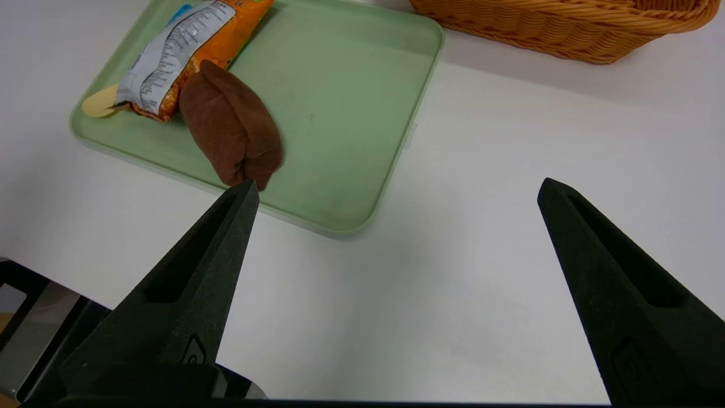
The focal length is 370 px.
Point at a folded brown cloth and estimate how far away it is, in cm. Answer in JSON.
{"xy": [231, 127], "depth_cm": 32.1}
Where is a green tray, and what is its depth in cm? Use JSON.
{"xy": [351, 113], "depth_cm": 38.9}
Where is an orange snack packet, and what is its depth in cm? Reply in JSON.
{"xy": [187, 47], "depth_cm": 37.9}
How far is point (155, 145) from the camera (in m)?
0.403
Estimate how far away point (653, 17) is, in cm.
28.7
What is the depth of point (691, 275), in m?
0.303
